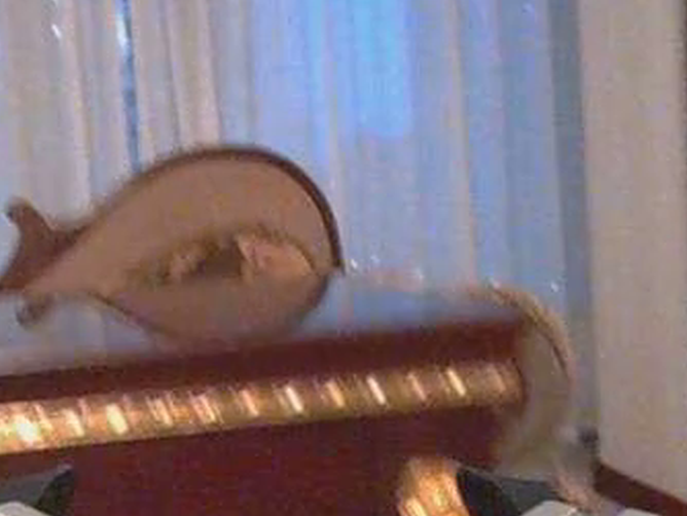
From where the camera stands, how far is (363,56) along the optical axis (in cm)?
286.7

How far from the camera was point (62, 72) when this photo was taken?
2.58m

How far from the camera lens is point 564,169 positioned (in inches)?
118.97

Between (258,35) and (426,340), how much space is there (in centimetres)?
251.1

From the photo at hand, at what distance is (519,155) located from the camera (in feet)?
9.78

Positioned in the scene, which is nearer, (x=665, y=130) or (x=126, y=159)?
(x=665, y=130)

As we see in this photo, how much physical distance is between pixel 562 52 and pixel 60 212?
1.85 meters

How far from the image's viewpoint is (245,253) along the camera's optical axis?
184.4cm

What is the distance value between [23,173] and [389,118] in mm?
1268

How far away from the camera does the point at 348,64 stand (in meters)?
2.85

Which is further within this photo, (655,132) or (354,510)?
(655,132)

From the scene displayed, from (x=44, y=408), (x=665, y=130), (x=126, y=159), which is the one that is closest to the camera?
(x=44, y=408)

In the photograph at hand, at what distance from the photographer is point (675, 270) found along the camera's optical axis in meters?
2.15

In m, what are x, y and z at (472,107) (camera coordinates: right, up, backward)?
(0.441, 0.526, -2.949)

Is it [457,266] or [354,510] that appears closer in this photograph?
[354,510]

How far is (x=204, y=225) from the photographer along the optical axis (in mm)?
2016

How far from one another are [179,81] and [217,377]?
2455mm

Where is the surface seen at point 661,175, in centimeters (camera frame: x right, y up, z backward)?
(79.7, 20.6, -218.2)

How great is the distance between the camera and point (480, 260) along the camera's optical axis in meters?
2.94

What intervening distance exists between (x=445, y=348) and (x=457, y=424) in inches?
1.68

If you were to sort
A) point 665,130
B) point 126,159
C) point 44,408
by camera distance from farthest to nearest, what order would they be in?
point 126,159 > point 665,130 > point 44,408

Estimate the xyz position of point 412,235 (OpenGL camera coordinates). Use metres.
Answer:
(0.232, 0.077, -2.886)

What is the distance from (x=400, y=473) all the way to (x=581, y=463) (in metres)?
2.44
